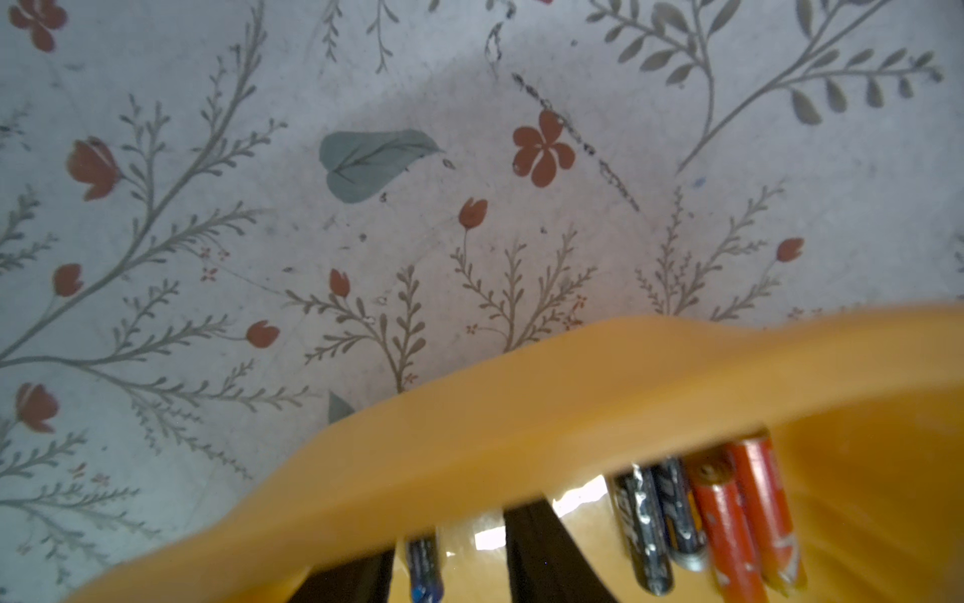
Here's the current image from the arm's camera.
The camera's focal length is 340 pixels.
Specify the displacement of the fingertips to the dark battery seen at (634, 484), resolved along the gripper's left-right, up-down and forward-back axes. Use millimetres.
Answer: Roughly 45 millimetres to the right, 9 millimetres up and 5 millimetres back.
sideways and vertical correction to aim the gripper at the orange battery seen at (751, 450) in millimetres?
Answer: 72 millimetres to the right and 19 millimetres up.
